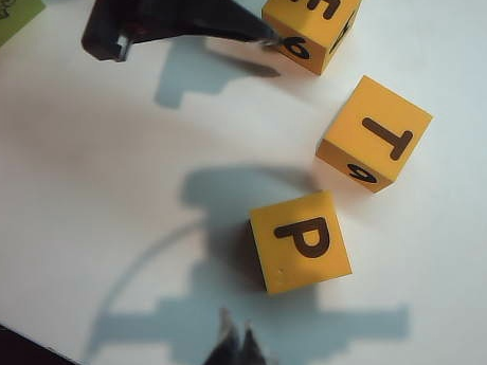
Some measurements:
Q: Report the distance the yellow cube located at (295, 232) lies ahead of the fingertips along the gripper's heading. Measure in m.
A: Approx. 0.153 m.
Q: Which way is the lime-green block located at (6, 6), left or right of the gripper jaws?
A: For the lime-green block located at (6, 6), it's left.
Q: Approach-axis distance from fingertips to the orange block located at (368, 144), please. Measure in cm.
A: 19.3 cm or so.
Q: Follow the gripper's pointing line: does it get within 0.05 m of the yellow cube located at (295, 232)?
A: No.
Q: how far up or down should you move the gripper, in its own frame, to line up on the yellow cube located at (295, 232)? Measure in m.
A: The gripper's vertical error to the yellow cube located at (295, 232), expressed in its own frame, is 0.104 m down.
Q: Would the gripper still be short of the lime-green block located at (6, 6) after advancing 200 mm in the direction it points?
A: Yes.
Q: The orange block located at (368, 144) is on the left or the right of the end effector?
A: That's right.
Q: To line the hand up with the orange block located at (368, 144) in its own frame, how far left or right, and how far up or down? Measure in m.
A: Go 0.057 m to the right and 0.067 m down.
